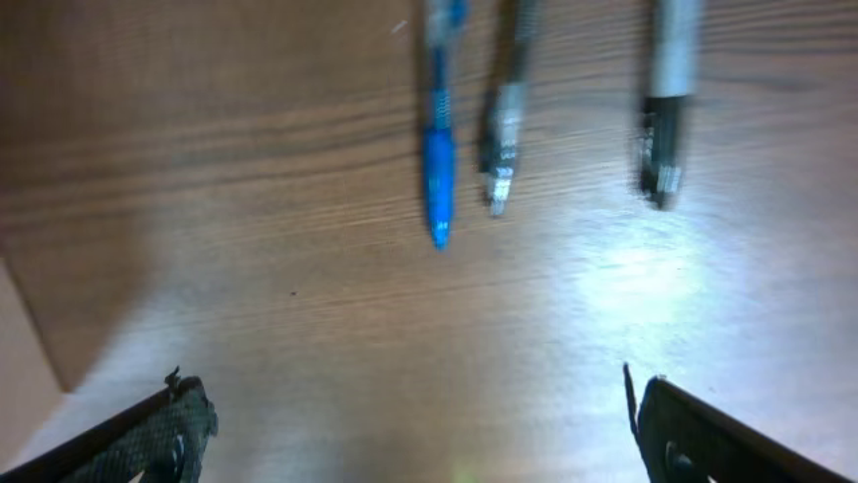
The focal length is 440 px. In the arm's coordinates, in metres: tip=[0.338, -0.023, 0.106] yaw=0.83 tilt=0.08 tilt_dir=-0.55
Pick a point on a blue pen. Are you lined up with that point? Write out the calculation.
Blue pen: pixel (436, 181)
Spot straight below the gripper: (422, 191)
Error right in the picture ≈ 0.007 m
Error up in the picture ≈ 0.006 m
Picture right, in the arm's axes = (cos(yaw), sin(yaw)) = (cos(0.83), sin(0.83)) = (0.675, 0.738)
Picture up, in the arm's axes = (-sin(yaw), cos(yaw)) = (-0.738, 0.675)
Move = error right × picture right + error up × picture up = 0.007 × (0.675, 0.738) + 0.006 × (-0.738, 0.675) = (0.000, 0.009) m
Goal = tip + move = (0.338, -0.023) + (0.000, 0.009) = (0.338, -0.014) m
Distance to move = √(0.000² + 0.009²) = 0.009 m
Lined up (within 0.02 m)? 0.009 < 0.02, so yes
